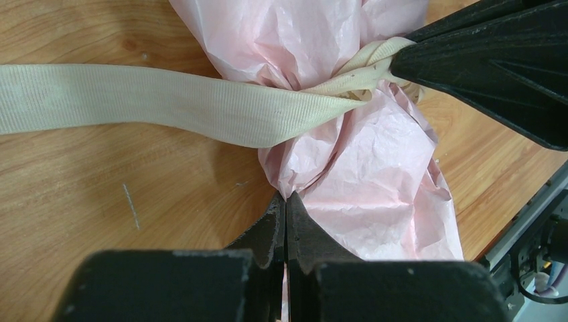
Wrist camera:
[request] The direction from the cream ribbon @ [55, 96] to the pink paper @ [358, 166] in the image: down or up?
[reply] Down
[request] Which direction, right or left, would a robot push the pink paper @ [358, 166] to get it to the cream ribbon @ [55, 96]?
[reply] Left
